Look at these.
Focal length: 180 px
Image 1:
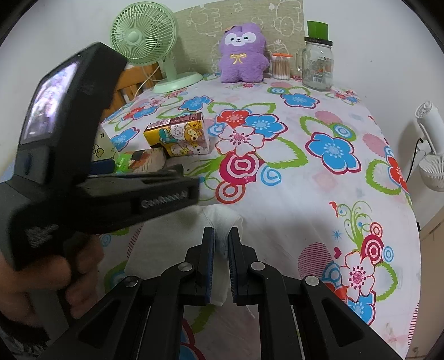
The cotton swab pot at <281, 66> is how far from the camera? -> Around 39.9 centimeters.
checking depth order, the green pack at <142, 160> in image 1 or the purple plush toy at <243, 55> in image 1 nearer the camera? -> The green pack.
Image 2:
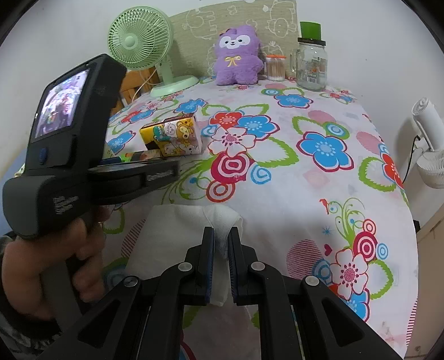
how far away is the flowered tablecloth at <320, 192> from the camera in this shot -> Around 15.6 centimeters.
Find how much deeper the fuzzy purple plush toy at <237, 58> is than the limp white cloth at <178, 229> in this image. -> Around 24.3 centimeters.
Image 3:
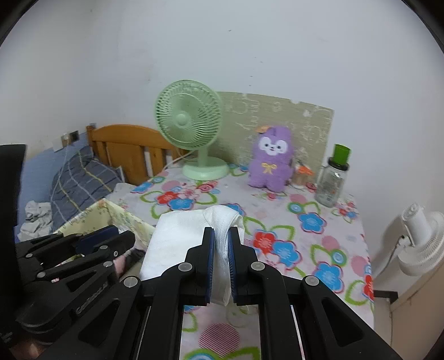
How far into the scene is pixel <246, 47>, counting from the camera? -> Around 48.8 centimeters.
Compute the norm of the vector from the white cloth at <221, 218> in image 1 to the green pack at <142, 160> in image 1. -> Around 12.3 centimeters.
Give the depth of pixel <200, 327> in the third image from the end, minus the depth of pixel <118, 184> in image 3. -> -66.6 centimeters.
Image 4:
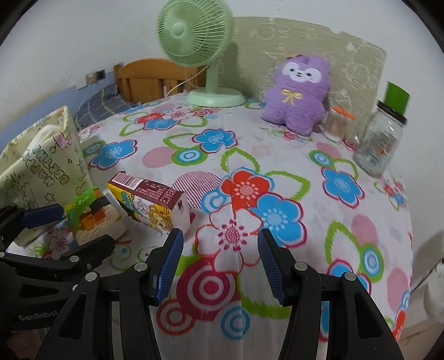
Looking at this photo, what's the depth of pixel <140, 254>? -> Around 13.6 centimeters.
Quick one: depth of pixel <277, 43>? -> Around 36.3 centimeters.
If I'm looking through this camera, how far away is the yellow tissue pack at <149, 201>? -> Around 11.9 centimeters.
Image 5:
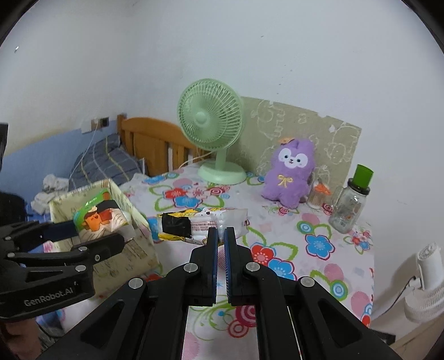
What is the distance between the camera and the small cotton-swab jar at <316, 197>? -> Around 47.7 centimeters.
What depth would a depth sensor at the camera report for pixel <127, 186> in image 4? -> Around 12.8 centimeters.
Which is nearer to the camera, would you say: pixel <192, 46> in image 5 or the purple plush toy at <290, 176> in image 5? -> The purple plush toy at <290, 176> in image 5.
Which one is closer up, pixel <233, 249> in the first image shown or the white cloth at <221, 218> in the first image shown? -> Pixel <233, 249> in the first image shown.
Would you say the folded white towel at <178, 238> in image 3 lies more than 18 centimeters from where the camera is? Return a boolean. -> False
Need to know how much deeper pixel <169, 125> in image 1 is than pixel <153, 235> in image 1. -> Around 4.3 centimeters.
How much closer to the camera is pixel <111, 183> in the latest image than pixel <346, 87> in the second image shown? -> 7.3 centimeters.
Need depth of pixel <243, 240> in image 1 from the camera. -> Around 13.7 centimeters.
